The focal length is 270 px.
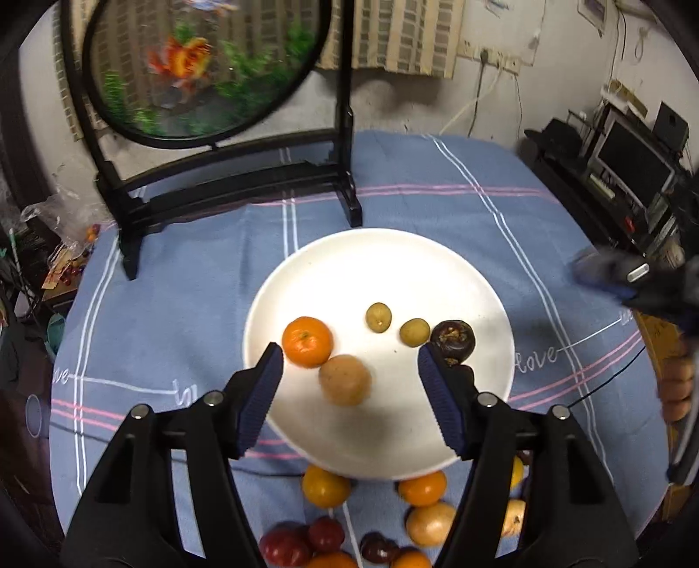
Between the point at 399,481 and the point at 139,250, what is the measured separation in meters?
0.439

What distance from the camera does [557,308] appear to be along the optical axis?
10.85 inches

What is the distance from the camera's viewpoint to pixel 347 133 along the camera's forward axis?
1.017 feet

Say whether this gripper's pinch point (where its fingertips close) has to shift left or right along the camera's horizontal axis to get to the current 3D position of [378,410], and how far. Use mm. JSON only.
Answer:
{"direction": "right", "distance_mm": 26}

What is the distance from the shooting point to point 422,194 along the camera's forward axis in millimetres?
388

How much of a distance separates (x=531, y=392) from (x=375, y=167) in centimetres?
40.3

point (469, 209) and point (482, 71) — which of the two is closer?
point (469, 209)

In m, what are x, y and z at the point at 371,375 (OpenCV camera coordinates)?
(0.020, 0.090, 0.234)

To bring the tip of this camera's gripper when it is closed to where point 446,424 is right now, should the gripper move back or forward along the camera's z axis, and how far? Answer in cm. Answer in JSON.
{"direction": "back", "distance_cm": 5.5}

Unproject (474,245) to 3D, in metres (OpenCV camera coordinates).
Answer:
(0.168, -0.042, 0.332)

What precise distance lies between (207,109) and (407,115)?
2.933 feet

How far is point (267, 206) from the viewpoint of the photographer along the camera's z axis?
0.373 m

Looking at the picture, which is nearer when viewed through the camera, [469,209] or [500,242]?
[500,242]

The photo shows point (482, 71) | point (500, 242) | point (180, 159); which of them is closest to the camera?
point (180, 159)

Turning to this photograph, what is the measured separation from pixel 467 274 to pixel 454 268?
1.6 centimetres

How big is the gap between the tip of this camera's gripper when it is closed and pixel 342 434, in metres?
0.119

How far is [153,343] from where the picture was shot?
9.27 inches

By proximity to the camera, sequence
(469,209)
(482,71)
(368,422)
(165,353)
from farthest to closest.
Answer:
(482,71) → (469,209) → (165,353) → (368,422)

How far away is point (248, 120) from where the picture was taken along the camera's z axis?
0.266 m

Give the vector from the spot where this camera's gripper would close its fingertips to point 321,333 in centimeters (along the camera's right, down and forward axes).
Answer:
(-2.3, 1.3, 9.1)

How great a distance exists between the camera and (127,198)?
284mm

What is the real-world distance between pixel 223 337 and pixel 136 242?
0.233 metres

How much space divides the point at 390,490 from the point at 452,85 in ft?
3.856

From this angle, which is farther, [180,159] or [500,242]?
[500,242]

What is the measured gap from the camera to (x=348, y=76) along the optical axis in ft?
0.831

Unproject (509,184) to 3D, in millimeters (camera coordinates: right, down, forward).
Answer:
(300, -174, 418)

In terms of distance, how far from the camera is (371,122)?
923 mm
